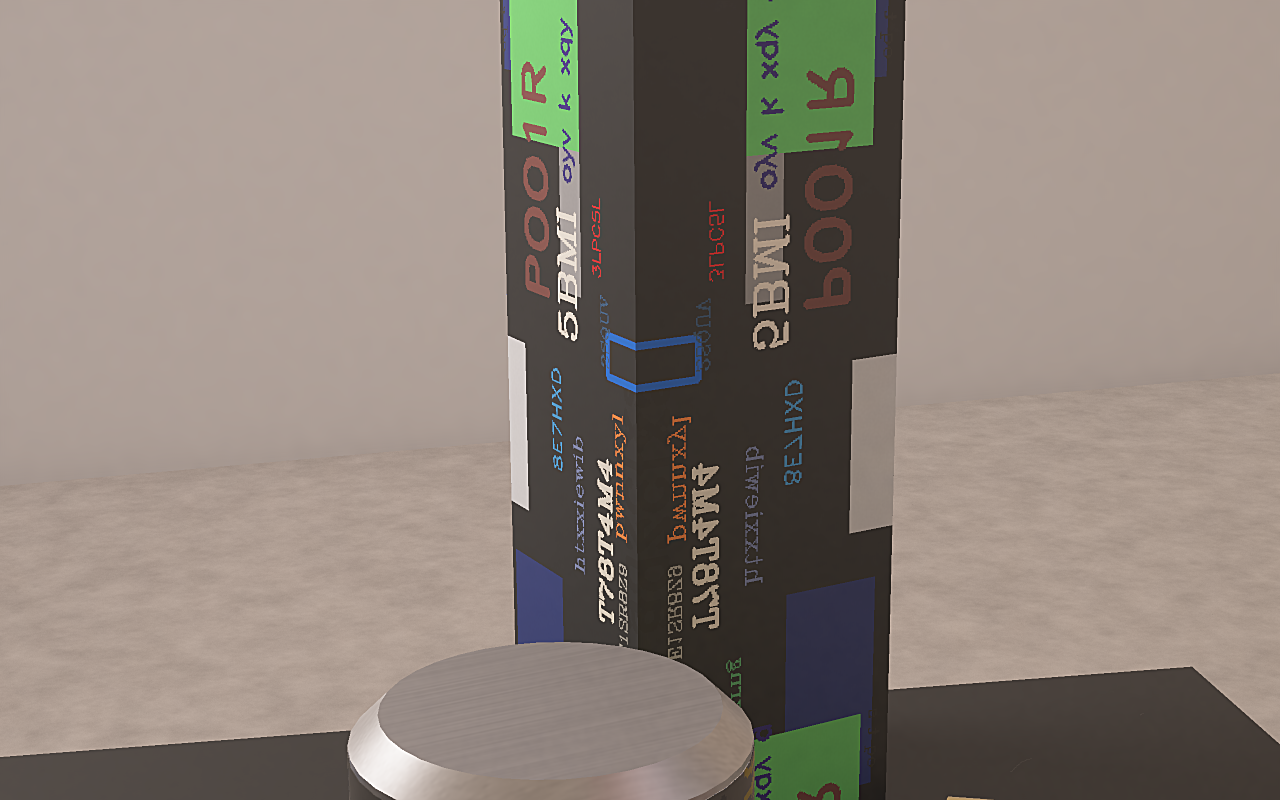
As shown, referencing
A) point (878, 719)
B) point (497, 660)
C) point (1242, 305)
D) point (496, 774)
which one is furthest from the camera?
point (1242, 305)

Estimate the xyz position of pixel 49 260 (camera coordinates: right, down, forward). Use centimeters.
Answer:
(-85.6, -20.2, 302.8)

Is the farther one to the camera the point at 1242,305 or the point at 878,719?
the point at 1242,305

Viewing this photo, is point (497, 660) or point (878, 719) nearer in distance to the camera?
point (497, 660)

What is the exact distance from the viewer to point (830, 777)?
0.529 meters

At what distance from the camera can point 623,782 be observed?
252mm

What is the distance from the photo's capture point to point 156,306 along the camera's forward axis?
10.135 ft

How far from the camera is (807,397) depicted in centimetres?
49.9

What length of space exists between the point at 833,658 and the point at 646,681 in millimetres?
246

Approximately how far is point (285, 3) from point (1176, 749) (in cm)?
263.4

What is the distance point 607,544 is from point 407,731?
0.233m

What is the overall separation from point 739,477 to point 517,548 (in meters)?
0.077

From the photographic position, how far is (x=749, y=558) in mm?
501

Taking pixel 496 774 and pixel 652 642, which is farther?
pixel 652 642

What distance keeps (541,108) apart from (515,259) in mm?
42

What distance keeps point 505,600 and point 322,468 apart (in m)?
0.657

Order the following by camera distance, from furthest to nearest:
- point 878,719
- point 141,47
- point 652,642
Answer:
point 141,47 → point 878,719 → point 652,642

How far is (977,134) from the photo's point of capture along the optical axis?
11.173ft

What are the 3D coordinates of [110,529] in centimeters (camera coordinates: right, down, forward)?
(-73.2, 17.9, 288.6)

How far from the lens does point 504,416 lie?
328.9cm

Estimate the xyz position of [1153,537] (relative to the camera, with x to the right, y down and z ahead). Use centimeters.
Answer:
(69.4, 18.6, 282.2)

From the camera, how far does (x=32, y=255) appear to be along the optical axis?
302.0 centimetres

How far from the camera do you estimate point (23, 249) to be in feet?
9.888
